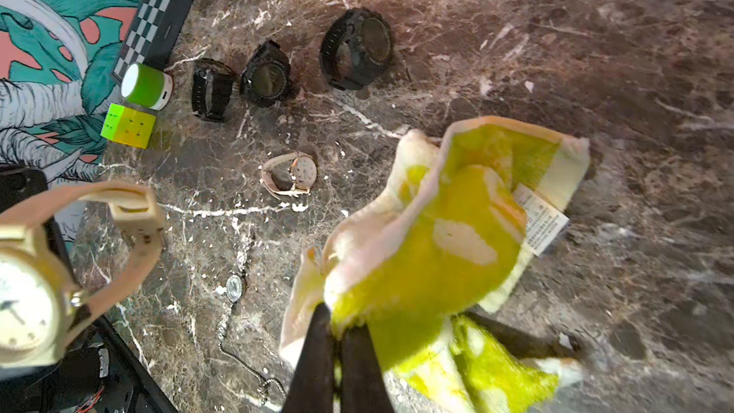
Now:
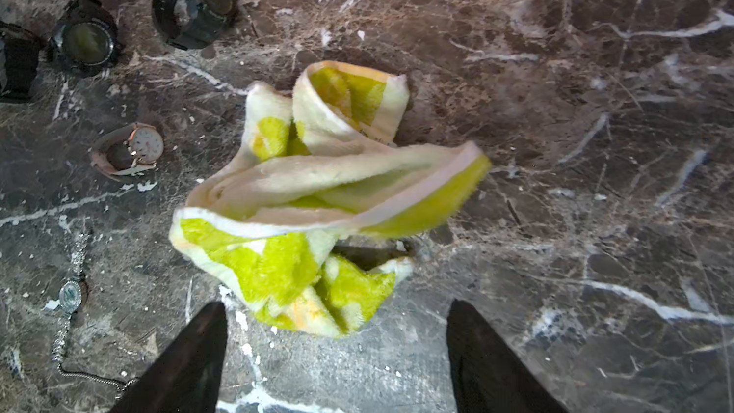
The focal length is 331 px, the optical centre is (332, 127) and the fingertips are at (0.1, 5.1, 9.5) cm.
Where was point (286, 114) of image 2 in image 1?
[437, 166]
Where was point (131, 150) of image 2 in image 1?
[292, 175]
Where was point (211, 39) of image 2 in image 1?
[368, 82]
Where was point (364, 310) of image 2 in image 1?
[511, 404]
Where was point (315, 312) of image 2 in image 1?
[454, 390]
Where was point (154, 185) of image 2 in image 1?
[306, 208]
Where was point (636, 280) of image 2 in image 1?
out of view
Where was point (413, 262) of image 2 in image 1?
[583, 368]
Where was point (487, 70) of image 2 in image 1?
[719, 144]
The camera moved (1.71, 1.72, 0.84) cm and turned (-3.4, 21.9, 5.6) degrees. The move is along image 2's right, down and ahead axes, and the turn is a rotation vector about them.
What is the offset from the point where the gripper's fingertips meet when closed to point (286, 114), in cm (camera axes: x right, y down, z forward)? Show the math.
Match in image 1: (437, 166)
Lens distortion: small, but non-square pixels can throw off triangulation
Depth ≈ 24.3 cm
Right of the camera = (x − centre x) × depth ÷ focal length = (286 − 332) × 24.3 ÷ 331 = -3.4 cm
Down from the camera = (y − centre y) × depth ÷ focal length = (114 − 127) × 24.3 ÷ 331 = -1.0 cm
Offset = (right, down, depth) − fingertips = (-3.4, -1.0, 24.3) − (0.1, 5.1, 9.5) = (-3.5, -6.1, 14.8) cm
Would the fingertips close on that exact spot? no
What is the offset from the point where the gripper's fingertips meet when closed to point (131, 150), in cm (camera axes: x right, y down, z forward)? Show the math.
Match in image 1: (292, 175)
Lens distortion: small
With the camera's turn undone = (292, 175) rotated by (3.4, -21.9, -5.6) degrees = (156, 171)
Shift in x = 156 − 131 = 25 px
Pixels from centre = 156 − 332 = -176 px
Depth = (focal length × move right − pixels from centre × move ahead) ÷ shift = (331 × 1.71 − (-176) × 0.84) ÷ 25 = (566.01 − (-147.84)) ÷ 25 = 713.85 ÷ 25 = 28.6 cm
Right of the camera ≈ -17.4 cm
Down from the camera ≈ 1.8 cm
Offset = (right, down, depth) − fingertips = (-17.4, 1.8, 28.6) − (0.1, 5.1, 9.5) = (-17.5, -3.3, 19.1) cm
Would the fingertips close on that exact spot? no
